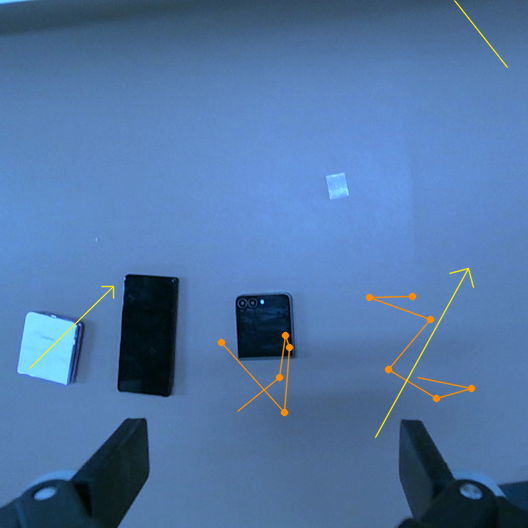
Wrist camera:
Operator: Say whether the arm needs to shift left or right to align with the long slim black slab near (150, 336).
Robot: Left.
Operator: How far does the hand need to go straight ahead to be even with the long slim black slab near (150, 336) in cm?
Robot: 38.8 cm.
